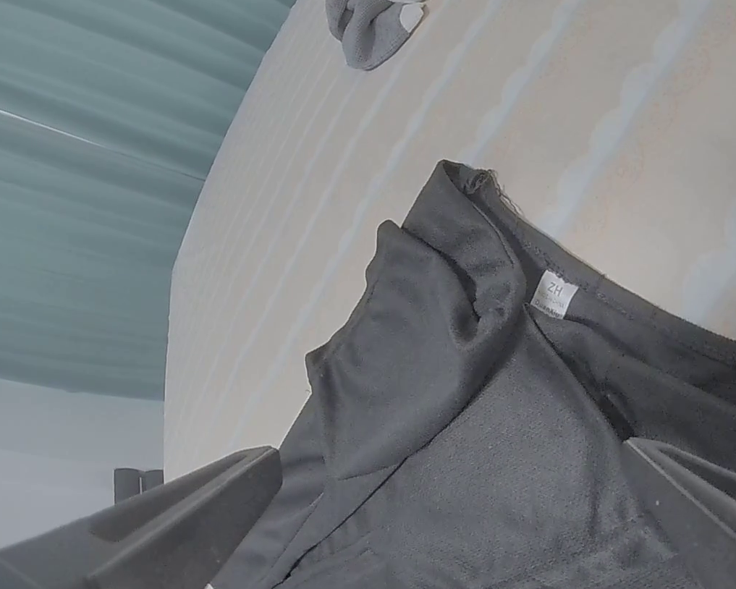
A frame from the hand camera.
Depth estimate for the spot at pixel (x=171, y=213), please. Tell me briefly.

The camera is 1620mm from the spot at pixel (x=171, y=213).

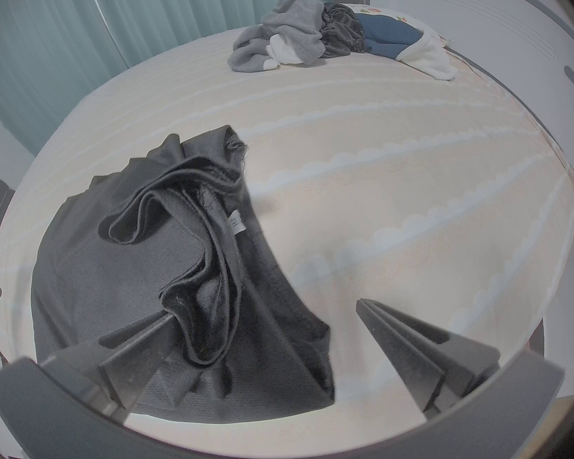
Depth estimate for the spot at pixel (x=136, y=131), please. Tell me briefly.

The camera is 197mm from the spot at pixel (x=136, y=131).

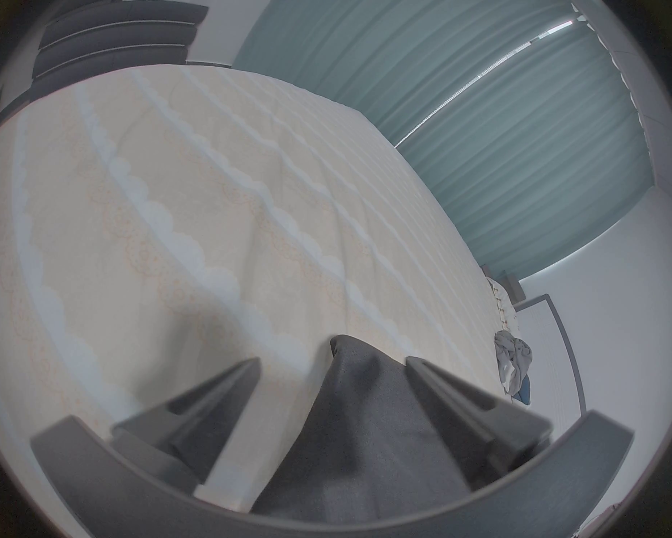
Depth estimate for the spot at pixel (x=344, y=249), please. Tell me briefly.

The camera is 177mm from the spot at pixel (x=344, y=249).

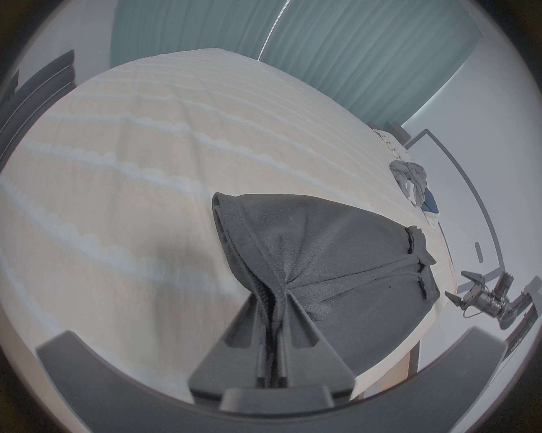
Depth estimate for the spot at pixel (x=158, y=316), please. Tell me briefly.

The camera is 68mm from the spot at pixel (x=158, y=316).

